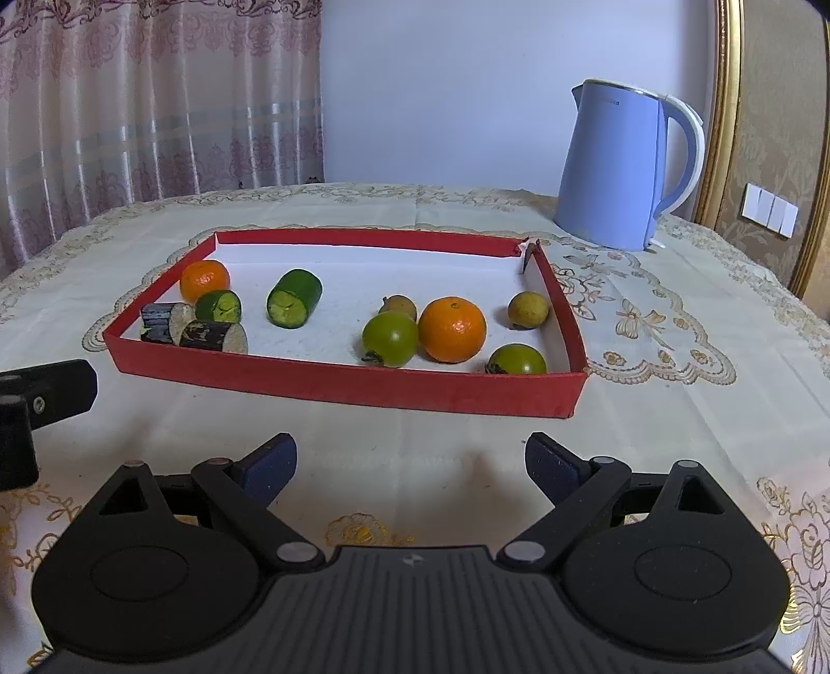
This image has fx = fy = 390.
### If the yellowish fruit seen at [528, 310] tows the green tomato seen at [390, 335] behind it, which way is the pair heading in the image, right or left?
Right.

### Seen from the camera, does reaching the yellowish fruit seen at [528, 310] from its right put the hand between the green tomato seen at [390, 335] and the yellowish fruit seen at [528, 310]?
No.

